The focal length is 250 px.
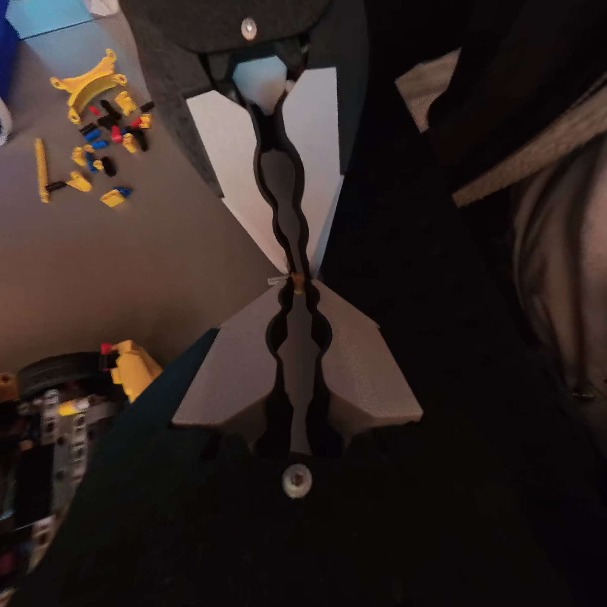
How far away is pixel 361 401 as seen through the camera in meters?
0.069

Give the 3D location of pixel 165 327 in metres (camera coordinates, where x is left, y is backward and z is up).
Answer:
(0.098, -0.181, -0.017)

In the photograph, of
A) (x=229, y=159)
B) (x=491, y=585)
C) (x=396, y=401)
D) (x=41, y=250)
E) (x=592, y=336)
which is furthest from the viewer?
(x=41, y=250)

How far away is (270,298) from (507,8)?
0.194 metres

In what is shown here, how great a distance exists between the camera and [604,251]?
0.465 ft

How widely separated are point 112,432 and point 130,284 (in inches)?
6.45

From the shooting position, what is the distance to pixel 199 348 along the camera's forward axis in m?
0.086

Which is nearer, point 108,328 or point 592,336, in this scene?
point 592,336

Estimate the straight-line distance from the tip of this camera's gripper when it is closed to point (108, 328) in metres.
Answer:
0.148

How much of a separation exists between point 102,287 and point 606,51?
309 mm

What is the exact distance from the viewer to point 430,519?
1.76 inches

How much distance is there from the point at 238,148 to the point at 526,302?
0.224m

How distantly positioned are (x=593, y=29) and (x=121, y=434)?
0.733 ft

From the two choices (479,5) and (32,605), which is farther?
(479,5)

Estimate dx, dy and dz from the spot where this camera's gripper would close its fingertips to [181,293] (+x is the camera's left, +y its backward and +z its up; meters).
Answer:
(0.090, -0.035, -0.007)

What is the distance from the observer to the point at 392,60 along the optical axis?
0.654ft

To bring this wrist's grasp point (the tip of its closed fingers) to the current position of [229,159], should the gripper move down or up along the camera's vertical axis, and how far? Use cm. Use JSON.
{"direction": "up", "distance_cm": 5.2}

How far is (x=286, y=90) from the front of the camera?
114 millimetres

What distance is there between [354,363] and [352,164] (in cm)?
16.1

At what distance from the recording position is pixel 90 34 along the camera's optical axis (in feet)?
1.021

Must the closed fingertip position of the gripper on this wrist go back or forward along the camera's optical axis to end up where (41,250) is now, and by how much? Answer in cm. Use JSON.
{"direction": "forward", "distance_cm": 6.0}

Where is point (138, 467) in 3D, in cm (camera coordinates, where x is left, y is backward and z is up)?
(3.6, -5.5, -3.5)

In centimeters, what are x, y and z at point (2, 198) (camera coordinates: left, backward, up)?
(28.0, -23.6, 9.8)

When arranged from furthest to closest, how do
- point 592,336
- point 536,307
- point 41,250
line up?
point 41,250 > point 536,307 > point 592,336

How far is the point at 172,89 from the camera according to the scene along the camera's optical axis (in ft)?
0.340

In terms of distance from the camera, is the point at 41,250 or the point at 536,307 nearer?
the point at 536,307

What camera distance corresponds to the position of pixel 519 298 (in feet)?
0.661
